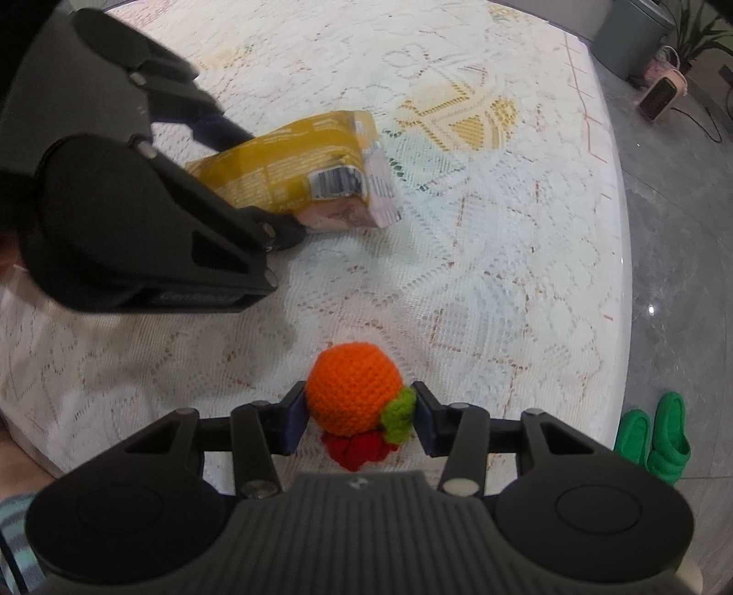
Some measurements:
Distance of the surface at [316, 489] relative to the surface at [260, 241]? -> About 8.9 cm, straight-line.
Next, the distance between the surface at [650, 238] and the surface at [237, 156]. -> Looks like 92.5 cm.
How do the surface at [650, 238] and the surface at [162, 432] compare, which is closer to the camera? -> The surface at [162, 432] is the nearer one.
Which is further into the scene, the surface at [232, 405] or the surface at [141, 480]? -> My answer is the surface at [232, 405].
is the camera less than 3 cm away from the surface at [316, 489]
Reply YES or NO. -> NO
is the surface at [260, 241] behind the surface at [237, 156] depth-wise
Reply YES or NO. -> NO
